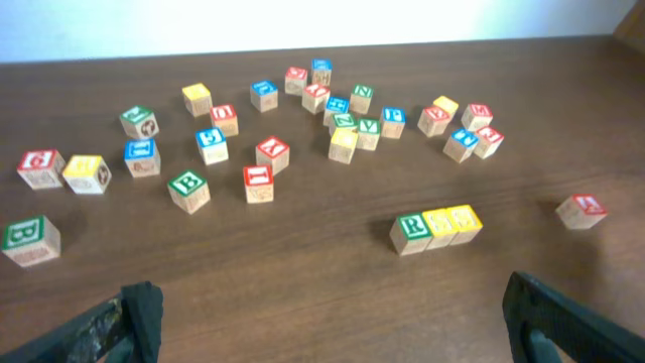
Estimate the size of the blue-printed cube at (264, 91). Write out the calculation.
Real span ≈ 4.5 cm
Edges: (264, 81), (264, 111)
Span in the image = 111 - 81 = 30 px
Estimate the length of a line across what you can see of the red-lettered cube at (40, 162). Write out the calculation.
Real span ≈ 4.1 cm
Edges: (40, 150), (42, 187)
Span in the image = sqrt((42 - 40)^2 + (187 - 150)^2) = 37 px
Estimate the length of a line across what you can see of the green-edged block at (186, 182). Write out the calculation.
Real span ≈ 2.7 cm
Edges: (176, 190), (197, 175)
Span in the image = sqrt((197 - 176)^2 + (190 - 175)^2) = 26 px
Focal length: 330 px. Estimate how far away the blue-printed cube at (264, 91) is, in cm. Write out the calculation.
Distance = focal length * real span / span in the image = 330 * 4.5 / 30 = 49.5 cm
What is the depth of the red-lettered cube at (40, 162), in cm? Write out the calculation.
Distance = focal length * real span / span in the image = 330 * 4.1 / 37 = 36.6 cm
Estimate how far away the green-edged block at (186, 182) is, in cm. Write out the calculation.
Distance = focal length * real span / span in the image = 330 * 2.7 / 26 = 34.3 cm
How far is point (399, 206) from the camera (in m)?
0.399
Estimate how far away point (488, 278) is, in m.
0.346
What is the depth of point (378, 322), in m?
0.304
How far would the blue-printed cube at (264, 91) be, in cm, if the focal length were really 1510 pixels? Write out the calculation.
Distance = focal length * real span / span in the image = 1510 * 4.5 / 30 = 226.5 cm
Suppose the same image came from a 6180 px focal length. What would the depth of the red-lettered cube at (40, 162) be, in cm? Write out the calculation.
Distance = focal length * real span / span in the image = 6180 * 4.1 / 37 = 684.8 cm
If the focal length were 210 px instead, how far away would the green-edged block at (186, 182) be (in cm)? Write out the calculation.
Distance = focal length * real span / span in the image = 210 * 2.7 / 26 = 21.8 cm
